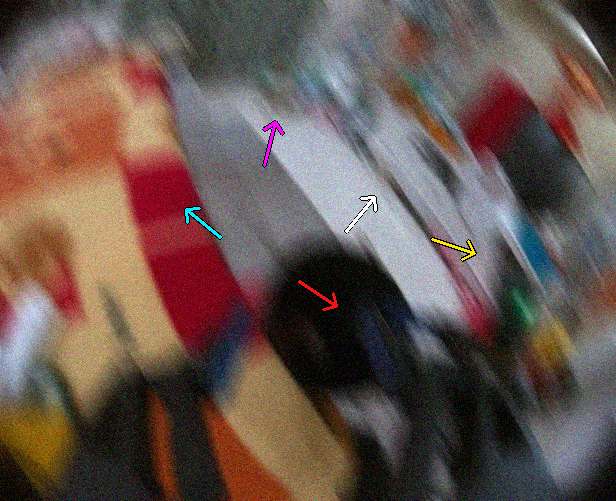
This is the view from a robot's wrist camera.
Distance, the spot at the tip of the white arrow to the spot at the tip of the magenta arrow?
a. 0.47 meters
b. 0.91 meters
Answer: b.
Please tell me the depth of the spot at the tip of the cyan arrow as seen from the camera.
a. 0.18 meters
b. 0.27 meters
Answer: b.
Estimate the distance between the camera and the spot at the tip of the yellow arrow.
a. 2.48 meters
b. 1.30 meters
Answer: b.
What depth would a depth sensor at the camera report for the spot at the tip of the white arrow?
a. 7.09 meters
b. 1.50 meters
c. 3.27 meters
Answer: b.
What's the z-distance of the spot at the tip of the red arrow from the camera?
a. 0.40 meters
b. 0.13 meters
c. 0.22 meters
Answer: a.
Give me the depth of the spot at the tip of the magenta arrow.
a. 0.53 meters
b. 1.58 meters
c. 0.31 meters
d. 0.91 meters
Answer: b.
